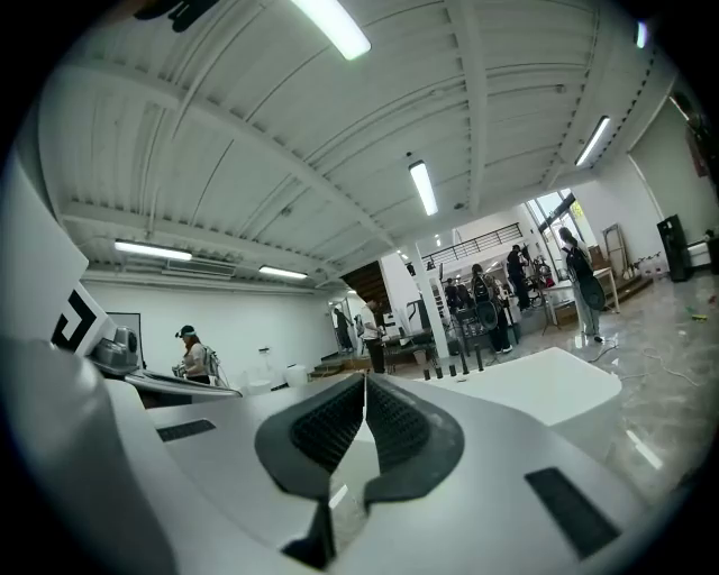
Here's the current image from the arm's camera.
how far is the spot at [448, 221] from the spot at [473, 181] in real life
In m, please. 1.24 metres
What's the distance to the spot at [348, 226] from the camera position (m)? 3.15 metres
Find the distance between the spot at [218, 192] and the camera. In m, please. 1.55 metres
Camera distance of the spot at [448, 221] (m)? 3.54 metres
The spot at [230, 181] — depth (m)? 1.49 metres
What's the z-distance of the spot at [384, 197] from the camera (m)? 2.58 metres
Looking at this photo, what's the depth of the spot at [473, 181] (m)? 2.34 metres
